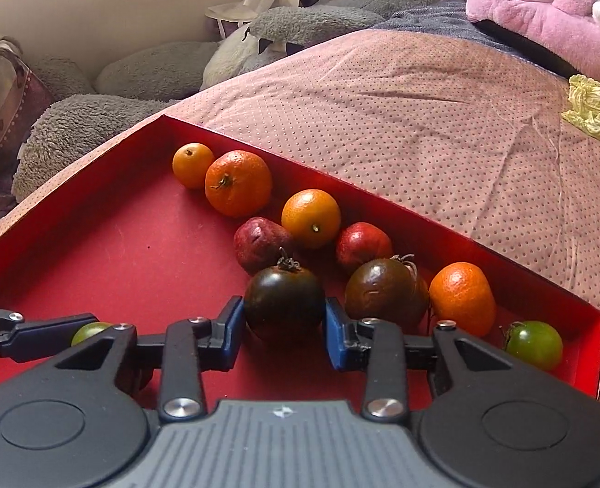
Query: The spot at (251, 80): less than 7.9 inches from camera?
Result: no
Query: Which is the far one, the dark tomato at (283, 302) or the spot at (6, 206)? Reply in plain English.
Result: It would be the spot at (6, 206).
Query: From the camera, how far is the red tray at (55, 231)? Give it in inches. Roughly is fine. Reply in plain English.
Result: About 8 inches.
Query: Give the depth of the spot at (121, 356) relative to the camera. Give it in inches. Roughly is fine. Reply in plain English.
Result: About 3 inches.
